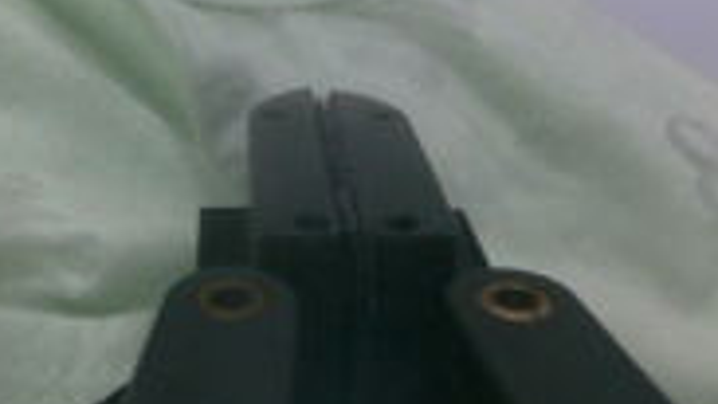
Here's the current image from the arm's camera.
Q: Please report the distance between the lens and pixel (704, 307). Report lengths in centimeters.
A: 10.6 centimeters.
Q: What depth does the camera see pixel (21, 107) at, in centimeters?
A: Around 10.7 centimeters.
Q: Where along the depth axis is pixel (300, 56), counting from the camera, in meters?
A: 0.144 meters, roughly.
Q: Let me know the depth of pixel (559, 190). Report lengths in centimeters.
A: Its depth is about 12.7 centimeters.
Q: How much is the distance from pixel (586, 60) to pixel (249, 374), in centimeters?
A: About 10.0 centimeters.
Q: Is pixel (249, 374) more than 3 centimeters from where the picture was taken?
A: Yes
